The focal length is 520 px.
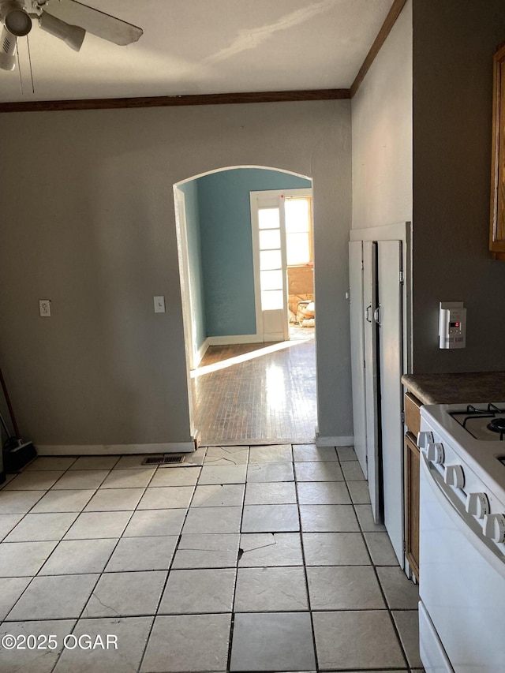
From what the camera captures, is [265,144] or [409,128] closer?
[409,128]

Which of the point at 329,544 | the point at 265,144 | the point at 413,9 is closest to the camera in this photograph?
the point at 413,9

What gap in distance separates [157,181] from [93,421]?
1.78 meters

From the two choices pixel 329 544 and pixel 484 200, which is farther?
pixel 329 544

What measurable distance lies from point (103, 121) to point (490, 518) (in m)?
3.33

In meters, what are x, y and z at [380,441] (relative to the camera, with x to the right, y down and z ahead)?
(0.66, 0.54, 2.71)

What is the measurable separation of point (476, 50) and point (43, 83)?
2.36 m

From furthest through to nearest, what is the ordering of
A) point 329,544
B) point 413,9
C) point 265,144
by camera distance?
point 265,144, point 329,544, point 413,9

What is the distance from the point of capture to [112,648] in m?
2.00

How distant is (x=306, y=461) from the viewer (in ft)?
11.7

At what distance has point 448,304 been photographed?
2.23 meters

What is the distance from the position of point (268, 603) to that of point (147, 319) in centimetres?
214

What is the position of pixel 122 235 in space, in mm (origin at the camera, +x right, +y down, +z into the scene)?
(-899, -699, 3633)

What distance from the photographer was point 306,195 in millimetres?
7121

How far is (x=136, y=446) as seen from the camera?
3871mm

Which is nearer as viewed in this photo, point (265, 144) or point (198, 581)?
point (198, 581)

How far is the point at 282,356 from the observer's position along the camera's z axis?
263 inches

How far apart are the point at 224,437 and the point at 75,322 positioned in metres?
1.41

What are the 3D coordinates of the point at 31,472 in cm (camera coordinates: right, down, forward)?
(-153, 94, 362)

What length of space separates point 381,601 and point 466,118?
201 centimetres

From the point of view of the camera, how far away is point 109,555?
8.55 ft

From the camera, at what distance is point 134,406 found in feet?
12.6

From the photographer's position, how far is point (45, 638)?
2.07 m
